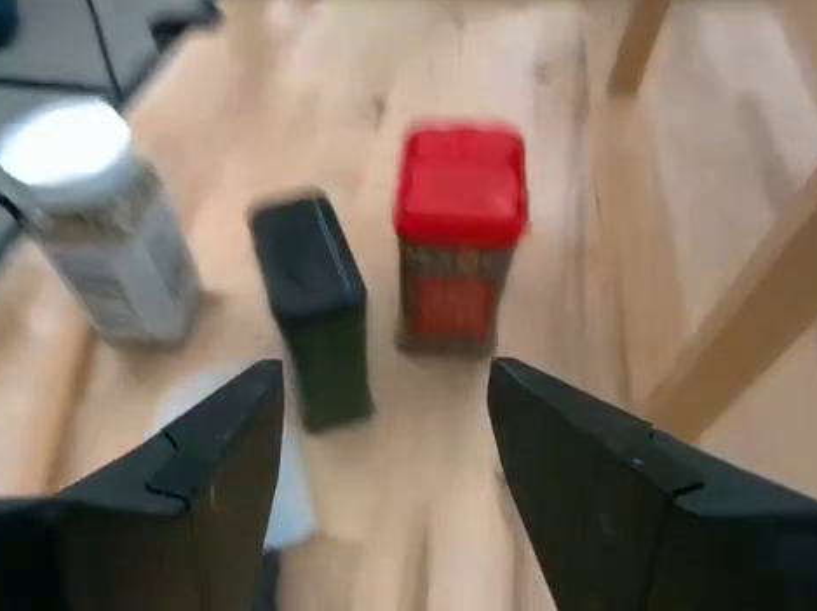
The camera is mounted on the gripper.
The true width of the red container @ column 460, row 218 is 4.1 cm.
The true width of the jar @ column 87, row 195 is 5.0 cm.
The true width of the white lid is 4.2 cm.
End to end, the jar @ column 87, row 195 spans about 11.2 cm.
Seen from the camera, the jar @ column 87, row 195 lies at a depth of 19.5 cm.
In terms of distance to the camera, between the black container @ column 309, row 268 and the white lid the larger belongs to the white lid.
